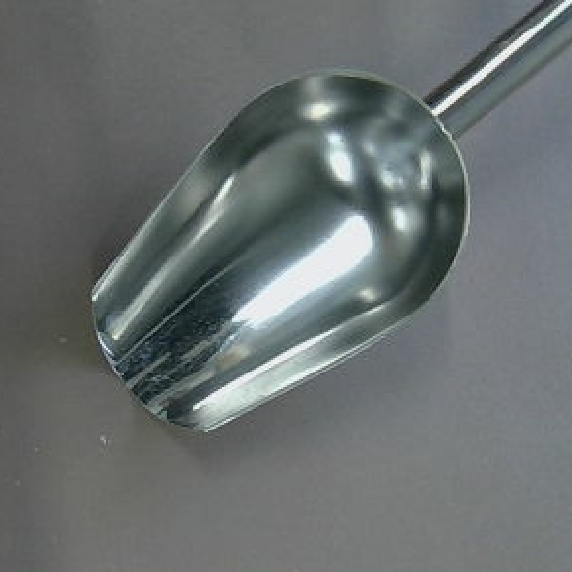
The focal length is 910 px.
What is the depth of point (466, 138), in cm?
36.3
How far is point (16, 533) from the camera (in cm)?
36.2
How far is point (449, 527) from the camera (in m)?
0.361
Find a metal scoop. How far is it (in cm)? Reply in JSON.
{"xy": [315, 227], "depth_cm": 33.9}
